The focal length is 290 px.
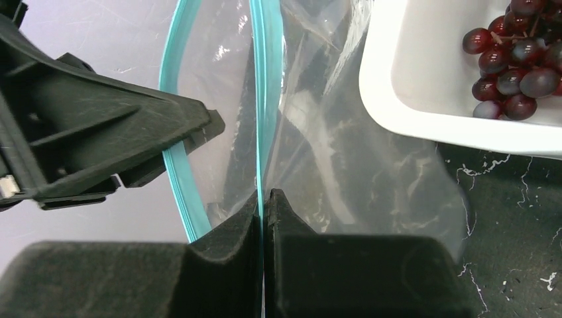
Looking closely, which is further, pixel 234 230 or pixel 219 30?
pixel 219 30

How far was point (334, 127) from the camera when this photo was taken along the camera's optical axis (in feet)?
1.107

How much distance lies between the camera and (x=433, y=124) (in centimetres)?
16.8

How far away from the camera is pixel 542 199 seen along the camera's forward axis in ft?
0.782

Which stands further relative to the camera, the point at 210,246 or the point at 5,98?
the point at 5,98

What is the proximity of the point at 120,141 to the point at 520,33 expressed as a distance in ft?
0.962

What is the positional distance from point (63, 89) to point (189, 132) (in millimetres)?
65

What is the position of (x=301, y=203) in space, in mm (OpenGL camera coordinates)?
(24, -48, -333)

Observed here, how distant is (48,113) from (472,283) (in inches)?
13.94

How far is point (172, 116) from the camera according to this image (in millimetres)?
145

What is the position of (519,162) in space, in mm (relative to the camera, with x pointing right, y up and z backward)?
(210, -1, -251)

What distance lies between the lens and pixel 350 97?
33.6 centimetres

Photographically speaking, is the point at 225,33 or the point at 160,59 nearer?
the point at 160,59

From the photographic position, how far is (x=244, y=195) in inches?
21.62

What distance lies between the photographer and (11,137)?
12.6 centimetres

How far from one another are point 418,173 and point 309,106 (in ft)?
0.473

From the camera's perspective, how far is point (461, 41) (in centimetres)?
23.9

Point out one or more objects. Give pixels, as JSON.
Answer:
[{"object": "teal zipper", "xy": [258, 85]}]
